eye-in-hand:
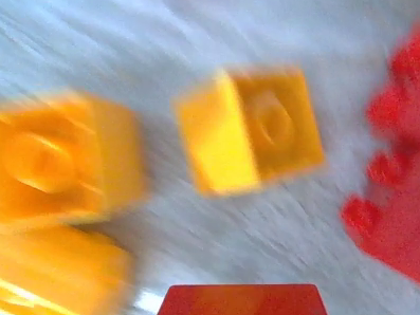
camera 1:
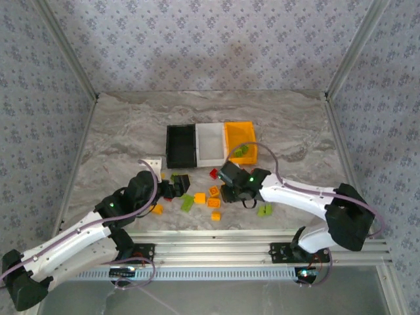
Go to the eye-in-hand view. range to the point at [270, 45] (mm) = 140
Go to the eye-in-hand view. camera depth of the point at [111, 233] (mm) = 150
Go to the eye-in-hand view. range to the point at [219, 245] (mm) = 144
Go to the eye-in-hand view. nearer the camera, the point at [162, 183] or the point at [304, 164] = point at [304, 164]
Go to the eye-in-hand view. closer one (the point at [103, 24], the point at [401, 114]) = point at [401, 114]
